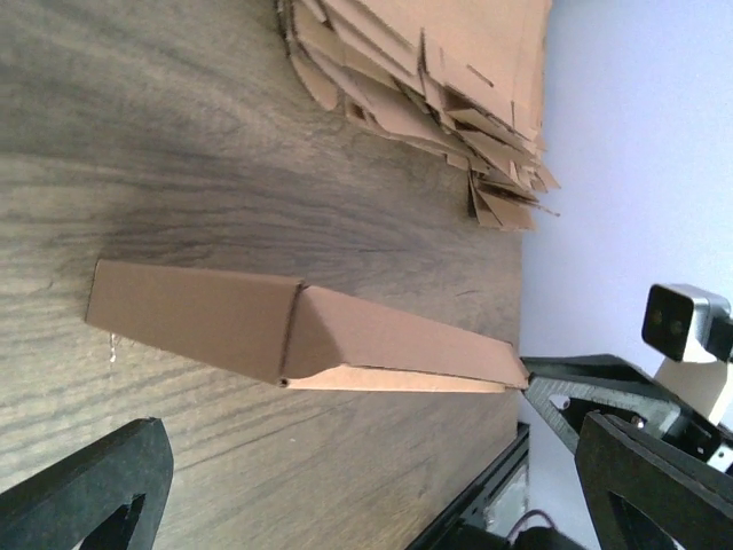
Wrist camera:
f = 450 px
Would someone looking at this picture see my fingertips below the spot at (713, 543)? no
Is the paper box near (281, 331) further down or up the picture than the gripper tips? up
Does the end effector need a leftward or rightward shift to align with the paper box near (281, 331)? left
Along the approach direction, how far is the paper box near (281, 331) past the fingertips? 42 millimeters
